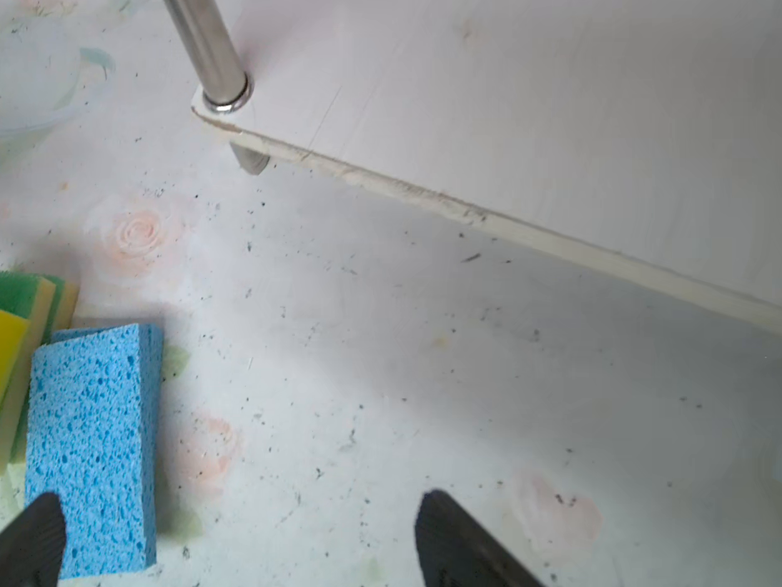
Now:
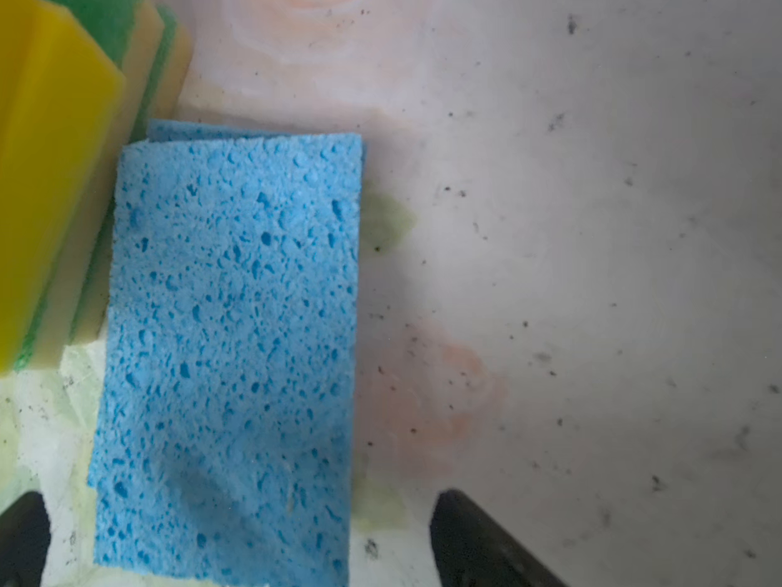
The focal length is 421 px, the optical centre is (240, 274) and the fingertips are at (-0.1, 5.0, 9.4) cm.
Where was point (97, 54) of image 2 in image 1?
[11, 317]
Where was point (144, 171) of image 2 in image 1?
[44, 359]
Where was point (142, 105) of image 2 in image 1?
[47, 325]
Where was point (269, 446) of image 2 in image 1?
[105, 489]
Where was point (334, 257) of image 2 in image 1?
[130, 383]
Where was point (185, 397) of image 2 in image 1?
[64, 473]
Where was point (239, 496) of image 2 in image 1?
[92, 522]
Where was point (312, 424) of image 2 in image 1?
[123, 472]
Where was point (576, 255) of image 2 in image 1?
[266, 357]
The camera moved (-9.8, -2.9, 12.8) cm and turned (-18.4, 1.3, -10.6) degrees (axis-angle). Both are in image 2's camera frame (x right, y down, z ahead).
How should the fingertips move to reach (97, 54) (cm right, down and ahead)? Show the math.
In image 1: (11, 317)
Lens distortion: small
Corrected for the turn = (11, 317) rotated by (18.4, -1.3, 10.6) degrees = (-1, 134)
Parallax in x = -1 - 97 = -98 px
Pixels from centre = -1 - 240 = -241 px
Depth = (focal length * move right - pixels from centre * move ahead) / parallax = (421 * (-9.8) - (-241) * 12.8) / (-98) = (-4125.8 - (-3084.8)) / (-98) = -1041 / (-98) = 10.6 cm
Right of the camera ~ -3.7 cm
Down from the camera ~ -5.3 cm
Offset = (right, down, depth) - fingertips = (-3.7, -5.3, 10.6) - (-0.1, 5.0, 9.4) = (-3.6, -10.3, 1.2) cm
If I closed now, would that point be between the fingertips? no
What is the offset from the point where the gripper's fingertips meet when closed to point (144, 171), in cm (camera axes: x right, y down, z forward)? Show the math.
In image 1: (44, 359)
Lens distortion: small
Corrected for the turn = (44, 359) rotated by (18.4, -1.3, 10.6) degrees = (32, 184)
Parallax in x = 32 - 144 = -112 px
Pixels from centre = 32 - 240 = -208 px
Depth = (focal length * move right - pixels from centre * move ahead) / parallax = (421 * (-9.8) - (-208) * 12.8) / (-112) = (-4125.8 - (-2662.4)) / (-112) = -1463.4 / (-112) = 13.1 cm
Right of the camera ~ -3.0 cm
Down from the camera ~ -3.0 cm
Offset = (right, down, depth) - fingertips = (-3.0, -3.0, 13.1) - (-0.1, 5.0, 9.4) = (-2.9, -8.0, 3.7) cm
If I closed now, would that point be between the fingertips? no
